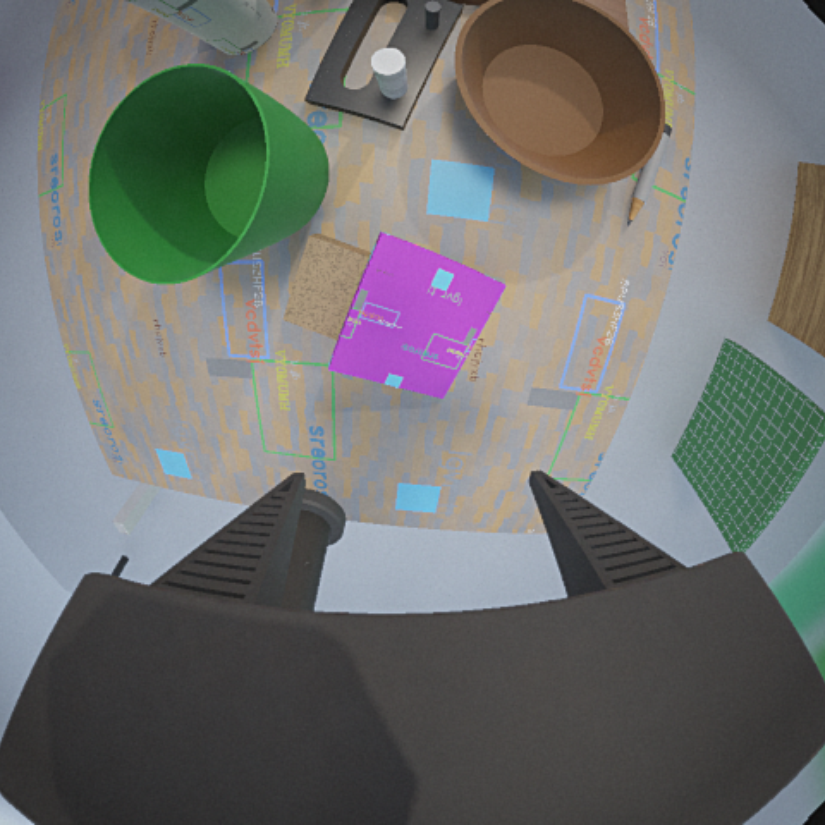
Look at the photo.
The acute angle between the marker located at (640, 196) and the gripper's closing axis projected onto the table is 73°.
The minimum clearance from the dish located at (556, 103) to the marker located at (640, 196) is 3.4 centimeters.
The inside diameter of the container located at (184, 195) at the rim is 11.1 centimeters.
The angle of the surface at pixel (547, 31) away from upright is 25°.
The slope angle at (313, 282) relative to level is 0°.
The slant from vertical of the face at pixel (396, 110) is 89°.
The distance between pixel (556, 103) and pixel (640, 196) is 9.4 centimeters.
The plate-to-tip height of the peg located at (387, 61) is 5.2 centimeters.
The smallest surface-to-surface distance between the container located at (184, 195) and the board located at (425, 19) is 1.4 centimeters.
